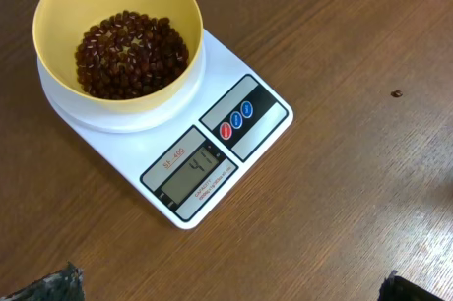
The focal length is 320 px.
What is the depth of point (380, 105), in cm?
33.4
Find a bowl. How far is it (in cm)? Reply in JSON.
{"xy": [65, 18], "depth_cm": 24.6}
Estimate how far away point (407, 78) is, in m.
0.345
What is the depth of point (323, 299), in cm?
28.2
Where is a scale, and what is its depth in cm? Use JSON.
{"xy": [192, 143], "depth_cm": 28.2}
